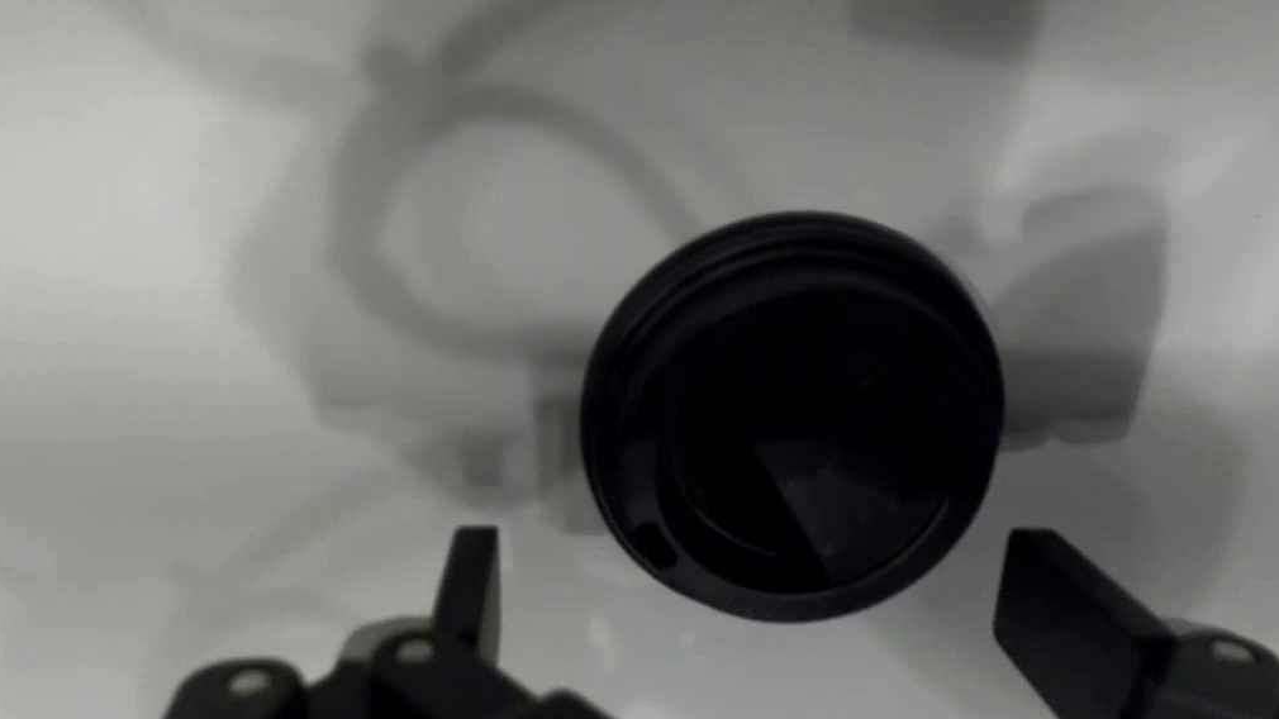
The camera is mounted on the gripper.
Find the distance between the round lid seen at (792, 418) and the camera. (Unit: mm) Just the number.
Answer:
154
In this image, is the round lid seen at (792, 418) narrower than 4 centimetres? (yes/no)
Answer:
no
